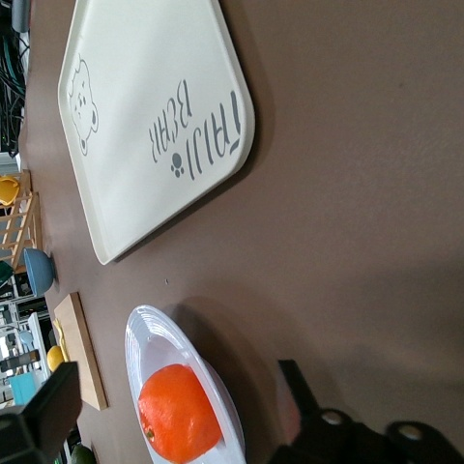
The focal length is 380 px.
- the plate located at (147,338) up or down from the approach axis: down
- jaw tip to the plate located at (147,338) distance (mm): 205
